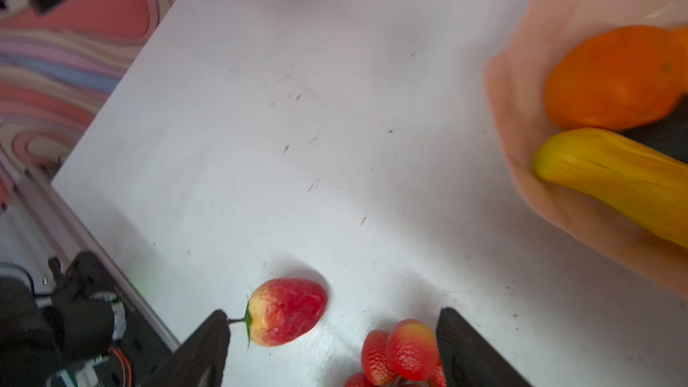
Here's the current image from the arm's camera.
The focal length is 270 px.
With sorted(objs, key=lambda o: -o.x), would the small orange at [615, 85] appear after or before a detection at the image's centre column?
Before
Suppose the red-yellow strawberry at [411, 345] and the small orange at [615, 85] trade spots. Would the red-yellow strawberry at [411, 345] then be the one farther left in the image?
No
If I nudge the red-yellow strawberry at [411, 345] horizontally to decrease its separation from the gripper, does it move right or left?
Left
